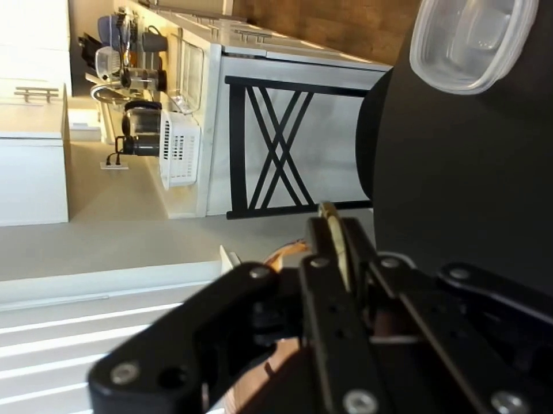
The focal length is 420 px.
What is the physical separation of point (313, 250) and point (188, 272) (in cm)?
127.6

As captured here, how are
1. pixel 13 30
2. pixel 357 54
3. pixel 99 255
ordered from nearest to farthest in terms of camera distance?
1. pixel 99 255
2. pixel 357 54
3. pixel 13 30

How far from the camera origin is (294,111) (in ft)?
4.675

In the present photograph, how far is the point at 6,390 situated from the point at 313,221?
996mm

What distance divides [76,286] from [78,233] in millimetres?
261

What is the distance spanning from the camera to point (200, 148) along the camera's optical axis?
1546mm

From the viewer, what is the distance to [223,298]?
0.355 feet

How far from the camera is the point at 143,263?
4.372 ft

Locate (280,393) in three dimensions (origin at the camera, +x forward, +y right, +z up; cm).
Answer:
(8.2, 0.1, -3.6)

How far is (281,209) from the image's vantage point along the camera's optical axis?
4.567 feet

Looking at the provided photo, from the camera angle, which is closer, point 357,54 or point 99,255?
point 99,255

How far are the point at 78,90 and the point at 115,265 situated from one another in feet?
7.754

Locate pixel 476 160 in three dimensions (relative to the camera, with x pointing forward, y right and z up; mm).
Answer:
(652, 301, 71)

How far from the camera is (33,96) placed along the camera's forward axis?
1616 millimetres

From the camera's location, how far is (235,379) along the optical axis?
0.113 m

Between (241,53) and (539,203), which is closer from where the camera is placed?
(539,203)

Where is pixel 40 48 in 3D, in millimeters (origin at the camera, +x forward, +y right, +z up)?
(2942, -1678, 1134)

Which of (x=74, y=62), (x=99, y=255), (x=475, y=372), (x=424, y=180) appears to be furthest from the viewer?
(x=74, y=62)

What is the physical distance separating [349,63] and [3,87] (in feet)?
4.593

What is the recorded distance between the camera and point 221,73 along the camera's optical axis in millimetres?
1433

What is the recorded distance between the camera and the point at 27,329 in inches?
40.48

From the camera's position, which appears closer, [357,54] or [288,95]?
[288,95]
